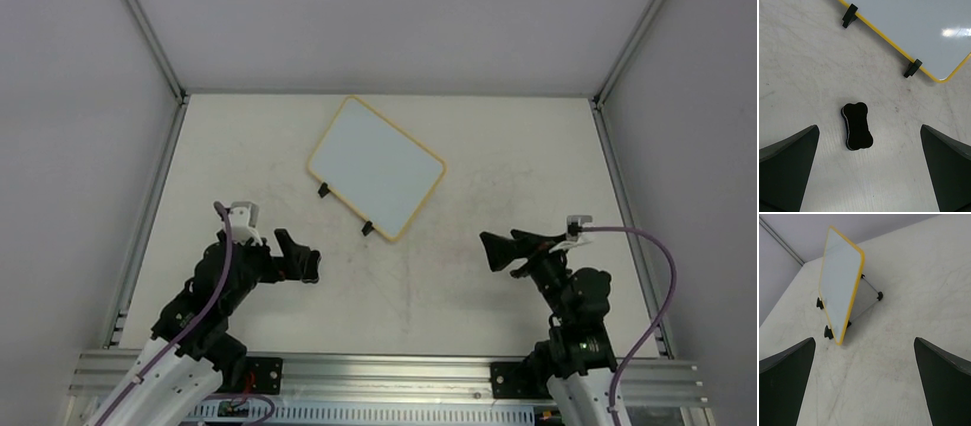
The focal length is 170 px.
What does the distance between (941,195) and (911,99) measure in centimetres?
24.0

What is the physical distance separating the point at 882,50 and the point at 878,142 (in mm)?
175

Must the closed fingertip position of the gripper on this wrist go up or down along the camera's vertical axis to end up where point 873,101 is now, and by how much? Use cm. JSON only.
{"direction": "up", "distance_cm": 2.8}

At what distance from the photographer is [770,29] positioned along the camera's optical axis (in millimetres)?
277

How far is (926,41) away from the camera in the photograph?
0.312 meters

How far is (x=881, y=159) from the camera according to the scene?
282 millimetres

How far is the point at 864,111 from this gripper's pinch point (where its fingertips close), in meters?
0.124

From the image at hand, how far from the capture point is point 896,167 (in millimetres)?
287

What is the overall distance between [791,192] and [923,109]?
284mm

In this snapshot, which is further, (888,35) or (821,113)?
(888,35)

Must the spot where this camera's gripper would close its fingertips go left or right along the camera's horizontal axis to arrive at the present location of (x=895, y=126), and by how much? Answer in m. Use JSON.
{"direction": "right", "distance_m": 0.050}

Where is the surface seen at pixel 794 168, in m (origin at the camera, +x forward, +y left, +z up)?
(0.106, 0.042, -0.038)

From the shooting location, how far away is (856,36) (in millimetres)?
326

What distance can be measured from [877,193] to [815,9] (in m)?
0.332

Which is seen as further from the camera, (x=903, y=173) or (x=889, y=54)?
(x=889, y=54)

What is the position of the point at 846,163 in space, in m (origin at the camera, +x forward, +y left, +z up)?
(0.263, 0.028, -0.087)

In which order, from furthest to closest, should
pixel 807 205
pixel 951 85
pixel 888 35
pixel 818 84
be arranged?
pixel 951 85 > pixel 888 35 > pixel 818 84 > pixel 807 205

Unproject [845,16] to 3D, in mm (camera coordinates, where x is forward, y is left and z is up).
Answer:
(301, 33, 154)

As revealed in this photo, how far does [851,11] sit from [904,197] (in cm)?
32.5

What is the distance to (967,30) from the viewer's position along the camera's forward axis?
0.979 feet

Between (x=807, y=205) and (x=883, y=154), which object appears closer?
(x=807, y=205)

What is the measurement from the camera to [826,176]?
250mm

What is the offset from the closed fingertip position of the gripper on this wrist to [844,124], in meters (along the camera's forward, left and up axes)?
(0.128, 0.037, -0.010)

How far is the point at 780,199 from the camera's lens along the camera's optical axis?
0.292 feet

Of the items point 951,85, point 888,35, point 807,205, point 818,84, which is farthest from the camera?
point 951,85

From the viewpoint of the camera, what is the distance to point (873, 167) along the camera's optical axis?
10.82 inches

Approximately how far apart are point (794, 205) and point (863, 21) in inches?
12.81
